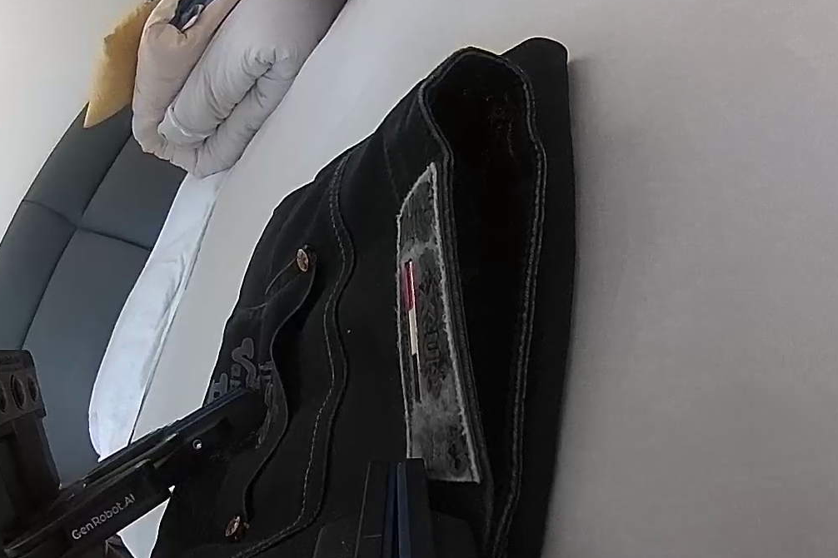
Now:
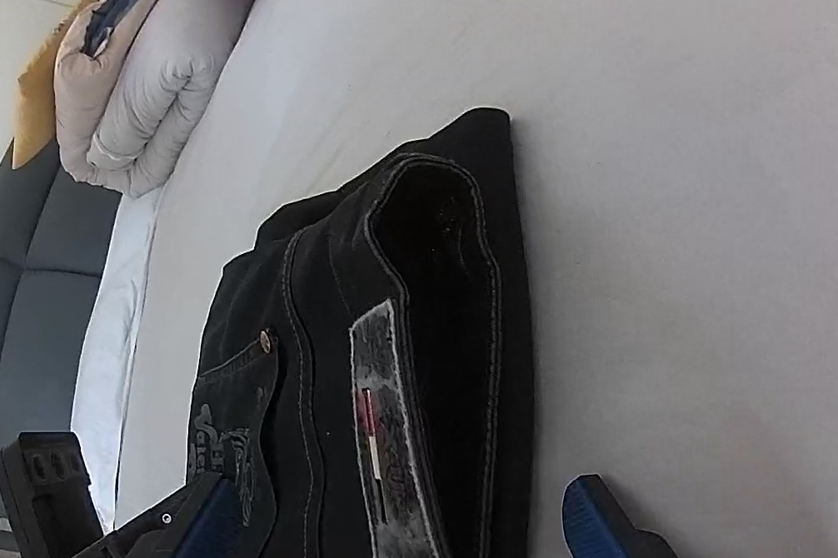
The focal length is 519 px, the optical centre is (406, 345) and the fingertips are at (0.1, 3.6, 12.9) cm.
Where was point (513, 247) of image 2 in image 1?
[562, 146]
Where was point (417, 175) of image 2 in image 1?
[473, 65]
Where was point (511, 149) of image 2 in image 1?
[567, 80]
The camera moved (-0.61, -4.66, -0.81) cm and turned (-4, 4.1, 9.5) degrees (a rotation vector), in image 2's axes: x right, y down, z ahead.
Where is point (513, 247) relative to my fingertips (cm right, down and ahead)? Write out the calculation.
Match in image 1: (562, 146)
Lens distortion: too large to triangulate
Estimated depth ≈ 14.7 cm
Right of the camera = (x − centre x) × depth ÷ focal length = (513 − 406) × 14.7 ÷ 519 = 3.0 cm
Down from the camera = (y − centre y) × depth ÷ focal length = (247 − 345) × 14.7 ÷ 519 = -2.8 cm
From the fingertips = (right, down, depth) − fingertips = (3.0, -2.8, 14.7) − (0.1, 3.6, 12.9) = (2.9, -6.4, 1.8) cm
Between the fingers? no
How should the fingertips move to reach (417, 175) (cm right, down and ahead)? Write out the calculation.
Match in image 1: (473, 65)
Lens distortion: too large to triangulate
Estimated depth ≈ 14.8 cm
Right of the camera ≈ 0.3 cm
Down from the camera ≈ -5.0 cm
From the fingertips = (right, down, depth) − fingertips = (0.3, -5.0, 14.8) − (0.1, 3.6, 12.9) = (0.2, -8.6, 1.9) cm
Between the fingers? no
